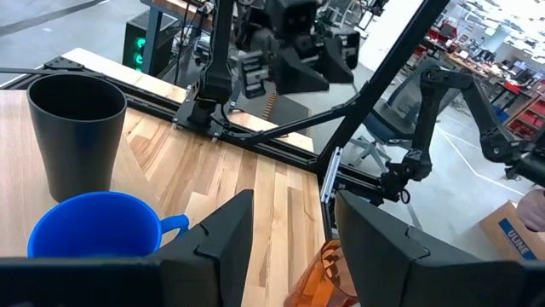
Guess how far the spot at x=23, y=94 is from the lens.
approx. 15.6 inches
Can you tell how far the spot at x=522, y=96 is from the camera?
approx. 192.6 inches
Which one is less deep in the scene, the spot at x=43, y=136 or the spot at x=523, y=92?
the spot at x=43, y=136
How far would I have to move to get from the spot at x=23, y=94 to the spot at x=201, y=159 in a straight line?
approx. 13.3 inches
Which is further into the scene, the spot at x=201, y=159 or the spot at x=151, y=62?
the spot at x=151, y=62
